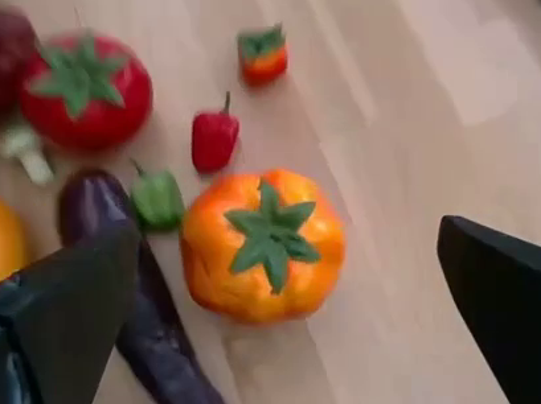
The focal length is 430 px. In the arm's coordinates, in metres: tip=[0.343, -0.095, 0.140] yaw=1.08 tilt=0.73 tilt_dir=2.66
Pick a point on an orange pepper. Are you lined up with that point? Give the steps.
Orange pepper: pixel (262, 244)
Where the gripper would land, going straight down: (264, 283)
Gap right in the image ≈ -0.001 m
Gap up in the image ≈ 0.017 m
Image right, in the arm's axes = (cos(yaw), sin(yaw)) = (cos(1.08), sin(1.08)) = (0.471, 0.882)
Image up, in the arm's axes = (-sin(yaw), cos(yaw)) = (-0.882, 0.471)
Move = gap right × image right + gap up × image up = -0.001 × (0.471, 0.882) + 0.017 × (-0.882, 0.471) = (-0.015, 0.007) m
Target = tip + move = (0.343, -0.095) + (-0.015, 0.007) = (0.328, -0.088) m
Length of the move = √((-0.015)² + 0.007²) = 0.017 m
Lined up (within 0.02 m)? 0.017 < 0.02, so yes
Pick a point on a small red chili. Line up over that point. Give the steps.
Small red chili: pixel (213, 140)
Where the gripper would land, going straight down: (264, 283)
Gap right in the image ≈ -0.026 m
Gap up in the image ≈ 0.083 m
Image right, in the arm's axes = (cos(yaw), sin(yaw)) = (cos(1.08), sin(1.08)) = (0.471, 0.882)
Image up, in the arm's axes = (-sin(yaw), cos(yaw)) = (-0.882, 0.471)
Move = gap right × image right + gap up × image up = -0.026 × (0.471, 0.882) + 0.083 × (-0.882, 0.471) = (-0.085, 0.016) m
Target = tip + move = (0.343, -0.095) + (-0.085, 0.016) = (0.258, -0.079) m
Length of the move = √((-0.085)² + 0.016²) = 0.086 m
Lined up before the move (within 0.02 m)? 0.086 ≥ 0.02, so no
